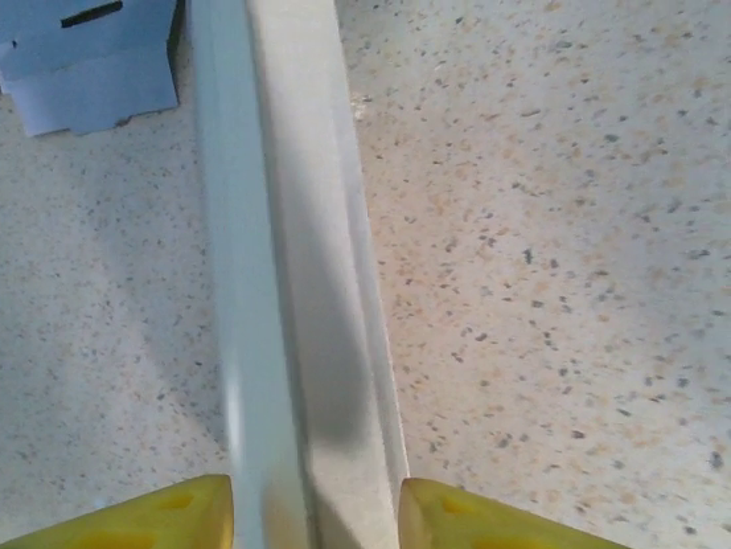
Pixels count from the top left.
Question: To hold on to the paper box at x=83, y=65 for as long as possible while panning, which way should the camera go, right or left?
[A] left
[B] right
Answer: A

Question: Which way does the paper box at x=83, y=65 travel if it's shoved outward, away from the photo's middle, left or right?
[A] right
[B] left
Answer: B

